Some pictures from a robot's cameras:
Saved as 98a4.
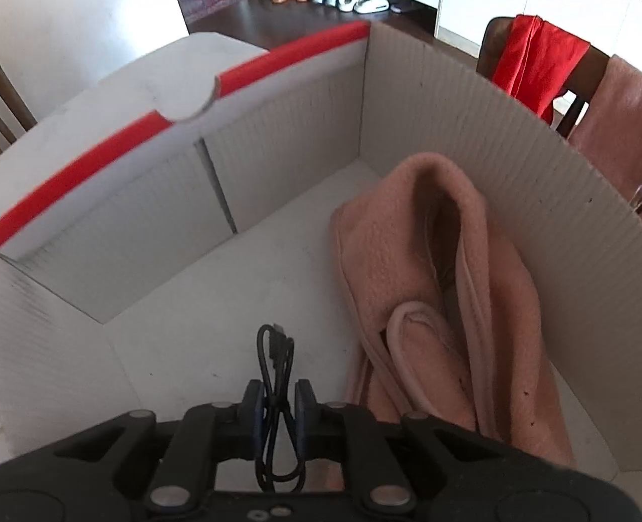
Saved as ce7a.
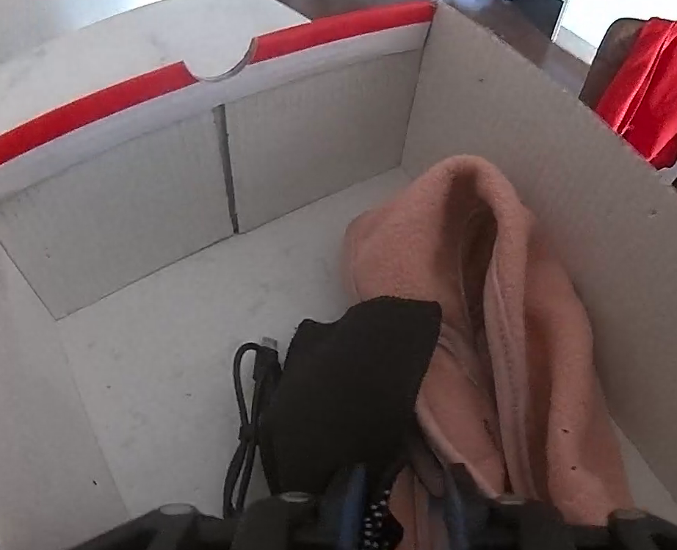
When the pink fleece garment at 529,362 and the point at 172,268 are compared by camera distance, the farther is the point at 172,268.
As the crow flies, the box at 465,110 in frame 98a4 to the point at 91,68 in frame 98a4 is 110.8 centimetres.
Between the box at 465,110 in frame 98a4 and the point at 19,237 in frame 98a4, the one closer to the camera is the point at 19,237 in frame 98a4.
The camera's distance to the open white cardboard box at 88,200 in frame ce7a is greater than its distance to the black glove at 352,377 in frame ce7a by 3.6 centimetres.
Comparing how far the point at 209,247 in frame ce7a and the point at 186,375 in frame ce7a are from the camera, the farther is the point at 209,247 in frame ce7a.
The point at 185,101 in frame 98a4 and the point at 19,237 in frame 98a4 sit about 21.9 centimetres from each other.
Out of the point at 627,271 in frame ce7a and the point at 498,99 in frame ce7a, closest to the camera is the point at 627,271 in frame ce7a.
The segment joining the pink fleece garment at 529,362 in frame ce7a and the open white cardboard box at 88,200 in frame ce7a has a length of 17.8 centimetres.
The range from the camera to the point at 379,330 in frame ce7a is 16.7 centimetres.
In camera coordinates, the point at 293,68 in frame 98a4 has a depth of 15.2 centimetres.
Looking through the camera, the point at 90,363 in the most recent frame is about 22.5 centimetres away.
